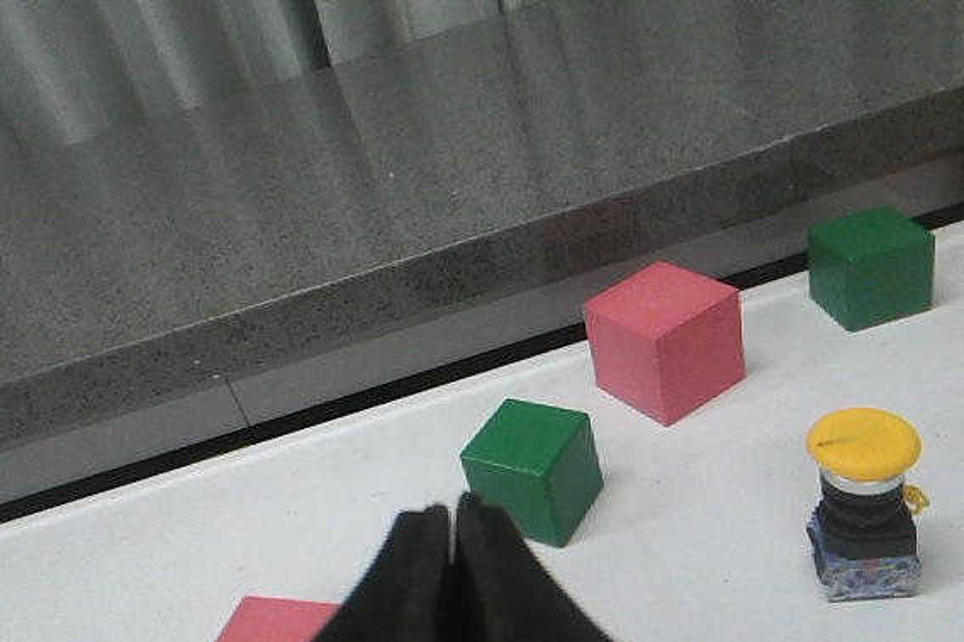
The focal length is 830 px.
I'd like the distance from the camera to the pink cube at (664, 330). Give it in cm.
43.5 centimeters
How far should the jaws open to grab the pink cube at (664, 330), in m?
0.092 meters
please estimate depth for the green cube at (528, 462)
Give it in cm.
39.3 centimeters
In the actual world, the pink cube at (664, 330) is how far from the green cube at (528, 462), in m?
0.107 meters
